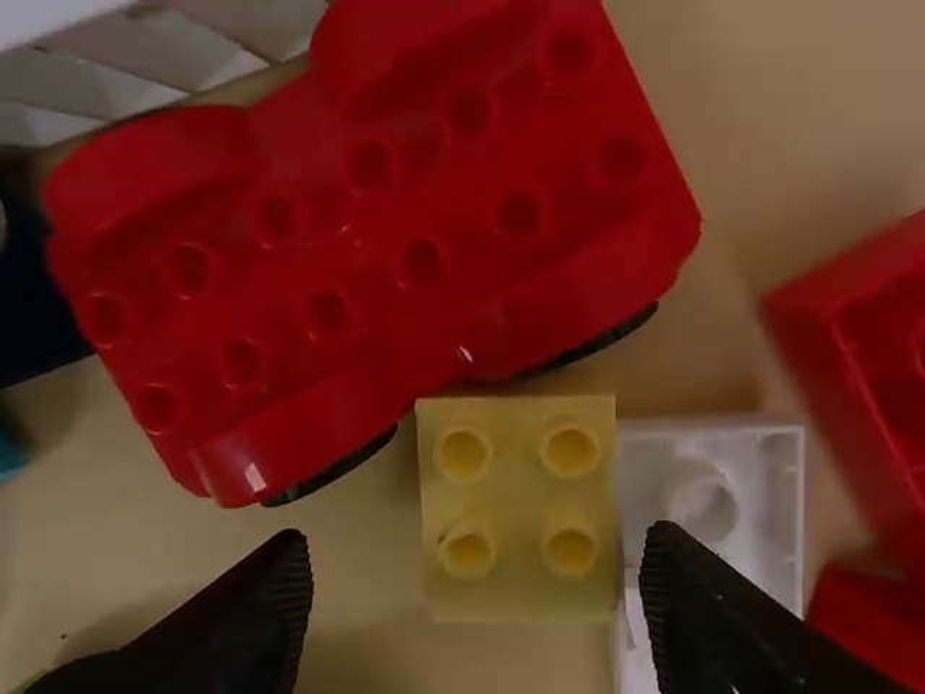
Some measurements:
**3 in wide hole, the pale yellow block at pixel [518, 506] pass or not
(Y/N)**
Y

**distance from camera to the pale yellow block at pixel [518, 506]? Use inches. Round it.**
Around 4 in

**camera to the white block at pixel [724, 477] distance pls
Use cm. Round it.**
Around 10 cm

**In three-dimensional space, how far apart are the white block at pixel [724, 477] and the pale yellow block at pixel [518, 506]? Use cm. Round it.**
Around 4 cm

